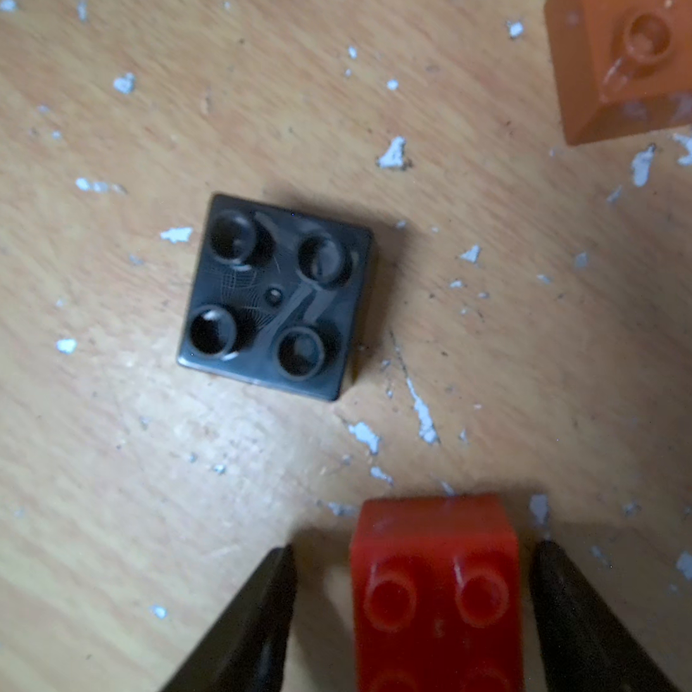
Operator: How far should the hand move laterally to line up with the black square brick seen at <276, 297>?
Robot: Left by 2.3 centimeters.
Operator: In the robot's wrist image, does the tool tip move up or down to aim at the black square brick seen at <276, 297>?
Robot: Up.
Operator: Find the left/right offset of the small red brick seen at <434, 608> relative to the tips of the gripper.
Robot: Right by 0.6 centimeters.
